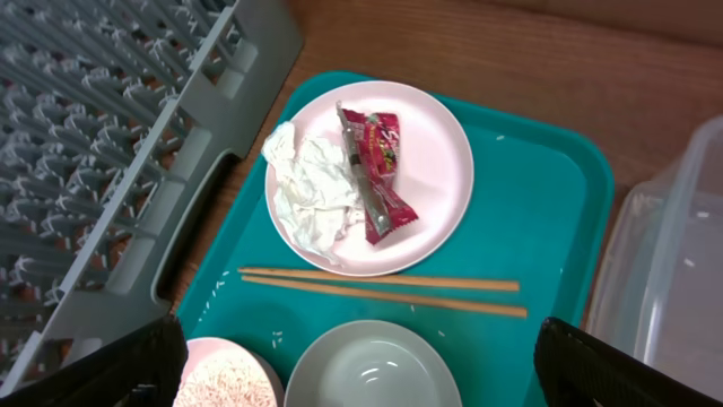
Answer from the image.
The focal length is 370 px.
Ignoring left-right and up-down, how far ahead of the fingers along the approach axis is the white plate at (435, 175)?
To be level with the white plate at (435, 175), the gripper must still advance 22.8 cm.
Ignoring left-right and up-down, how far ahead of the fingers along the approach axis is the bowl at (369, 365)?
To be level with the bowl at (369, 365), the gripper must still advance 13.6 cm.
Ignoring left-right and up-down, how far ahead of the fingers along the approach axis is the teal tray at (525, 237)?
To be level with the teal tray at (525, 237), the gripper must still advance 19.0 cm.
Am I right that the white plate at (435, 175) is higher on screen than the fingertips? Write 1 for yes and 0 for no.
1.
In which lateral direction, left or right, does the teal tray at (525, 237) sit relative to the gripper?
From the hand's current position, the teal tray at (525, 237) is to the right.
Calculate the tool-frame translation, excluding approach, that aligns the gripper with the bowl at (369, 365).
In gripper coordinates, pointing the fingers straight at the bowl at (369, 365) calls for a shift of 0.8 cm right and 16.5 cm down.
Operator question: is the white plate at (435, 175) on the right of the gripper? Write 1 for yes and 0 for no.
1
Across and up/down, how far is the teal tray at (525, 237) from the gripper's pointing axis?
The in-plane displacement from the gripper axis to the teal tray at (525, 237) amounts to 13.6 cm right and 8.1 cm down.
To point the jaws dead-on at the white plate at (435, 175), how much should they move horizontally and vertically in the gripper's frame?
To center the white plate at (435, 175) on the tool axis, the gripper moves 6.5 cm right and 4.0 cm down.
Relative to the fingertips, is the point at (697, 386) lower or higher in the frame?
In the frame, the point at (697, 386) appears lower than the fingertips.
